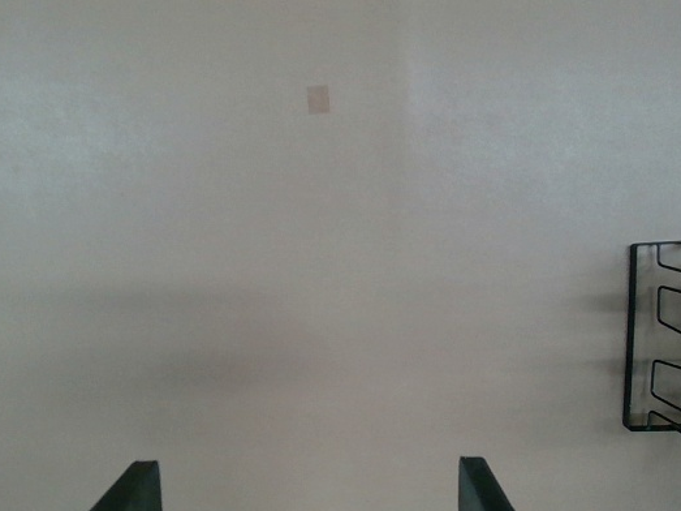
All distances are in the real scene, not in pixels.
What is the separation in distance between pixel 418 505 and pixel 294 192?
16.38 inches

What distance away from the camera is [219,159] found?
0.583 meters

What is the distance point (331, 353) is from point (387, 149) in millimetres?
248

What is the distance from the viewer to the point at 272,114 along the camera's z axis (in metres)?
0.576

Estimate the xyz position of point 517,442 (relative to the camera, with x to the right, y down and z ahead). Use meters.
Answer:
(0.217, 0.230, 0.607)

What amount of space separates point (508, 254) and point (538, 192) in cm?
7.8

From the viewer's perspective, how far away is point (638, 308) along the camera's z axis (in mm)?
585

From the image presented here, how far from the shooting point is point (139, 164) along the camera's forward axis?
586 mm

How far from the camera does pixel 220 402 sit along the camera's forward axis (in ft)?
2.013

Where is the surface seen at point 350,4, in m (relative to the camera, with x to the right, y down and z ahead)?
(0.011, -0.274, 0.561)

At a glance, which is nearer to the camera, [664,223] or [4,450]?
[664,223]

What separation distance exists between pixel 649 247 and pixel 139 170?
23.40 inches

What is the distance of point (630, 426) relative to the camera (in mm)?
597

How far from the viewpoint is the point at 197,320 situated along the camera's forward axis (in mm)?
604

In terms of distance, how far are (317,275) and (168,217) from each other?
0.611 ft

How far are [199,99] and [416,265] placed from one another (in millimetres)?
310

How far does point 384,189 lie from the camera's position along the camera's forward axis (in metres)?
0.581

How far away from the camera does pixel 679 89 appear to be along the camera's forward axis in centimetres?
55.9

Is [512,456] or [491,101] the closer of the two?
[491,101]

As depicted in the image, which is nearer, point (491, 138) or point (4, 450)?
point (491, 138)

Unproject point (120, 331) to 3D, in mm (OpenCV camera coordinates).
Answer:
(-267, 93, 608)
